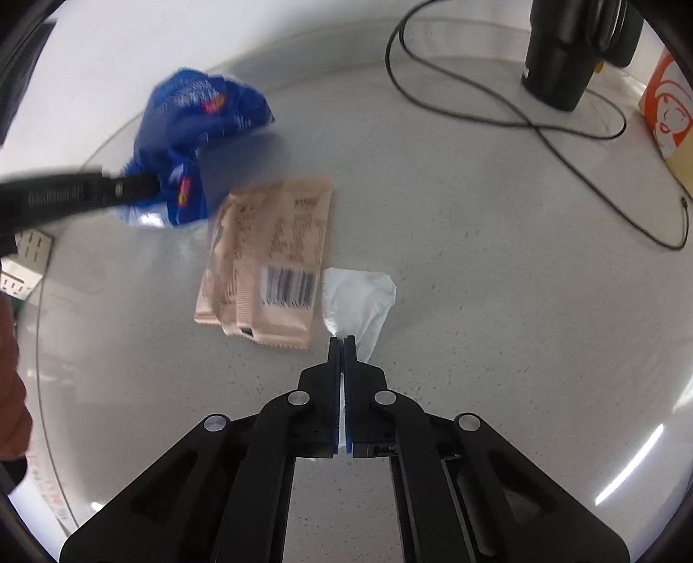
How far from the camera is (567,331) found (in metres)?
0.107

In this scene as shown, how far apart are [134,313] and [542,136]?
0.344 metres

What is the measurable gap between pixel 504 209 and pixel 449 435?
0.422 feet

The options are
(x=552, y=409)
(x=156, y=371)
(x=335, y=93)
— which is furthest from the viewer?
(x=335, y=93)

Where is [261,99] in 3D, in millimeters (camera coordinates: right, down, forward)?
(-58, -127, 148)

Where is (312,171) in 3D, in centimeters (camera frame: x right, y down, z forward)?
(-2.1, -7.1, 16.3)

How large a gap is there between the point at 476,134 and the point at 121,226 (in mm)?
318

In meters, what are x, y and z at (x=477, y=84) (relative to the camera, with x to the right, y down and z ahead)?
(0.121, -0.181, 0.173)

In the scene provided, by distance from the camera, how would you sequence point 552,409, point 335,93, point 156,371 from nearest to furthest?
point 552,409
point 156,371
point 335,93

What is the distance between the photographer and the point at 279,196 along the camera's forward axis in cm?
15.4

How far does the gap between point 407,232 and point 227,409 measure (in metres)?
0.137

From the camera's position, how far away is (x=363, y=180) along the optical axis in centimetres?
15.4

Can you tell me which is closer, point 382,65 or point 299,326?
point 299,326

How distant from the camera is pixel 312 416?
0.072 m

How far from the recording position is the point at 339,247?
0.468 ft

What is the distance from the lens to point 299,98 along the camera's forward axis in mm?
194

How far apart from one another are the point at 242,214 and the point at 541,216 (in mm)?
184

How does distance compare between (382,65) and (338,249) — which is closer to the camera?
(338,249)

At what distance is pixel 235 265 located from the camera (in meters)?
0.144

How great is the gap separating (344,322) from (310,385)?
4.5 centimetres

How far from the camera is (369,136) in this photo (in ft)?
0.544

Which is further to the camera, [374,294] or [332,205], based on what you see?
[332,205]

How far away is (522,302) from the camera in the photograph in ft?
0.386
